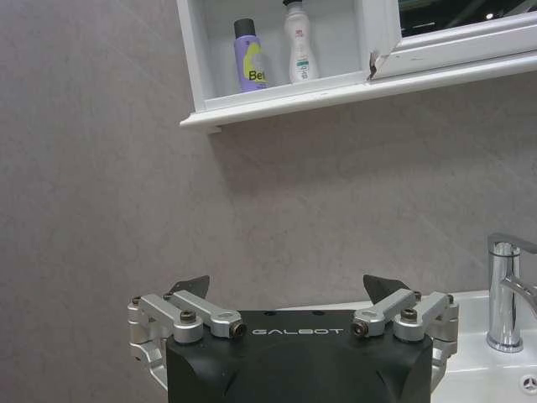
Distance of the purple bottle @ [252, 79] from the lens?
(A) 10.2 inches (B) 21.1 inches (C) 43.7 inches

B

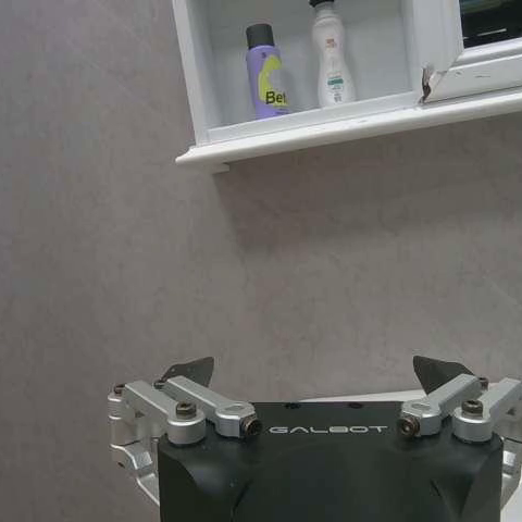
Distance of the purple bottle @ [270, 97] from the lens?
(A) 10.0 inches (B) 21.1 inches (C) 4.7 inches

B

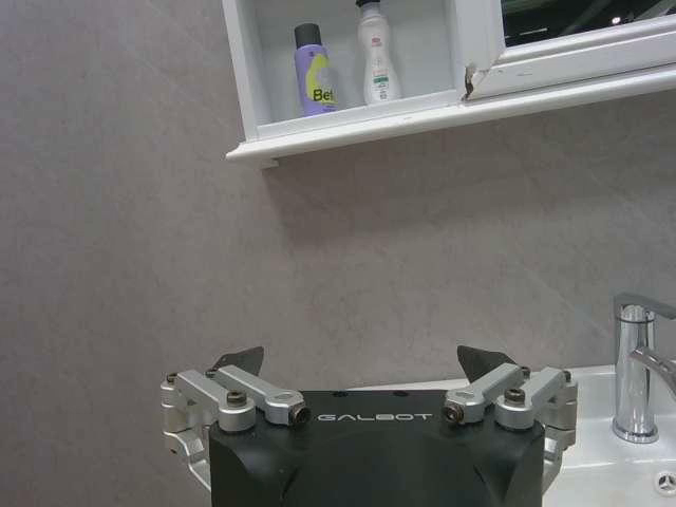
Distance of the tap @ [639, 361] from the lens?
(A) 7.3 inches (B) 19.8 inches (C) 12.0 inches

B

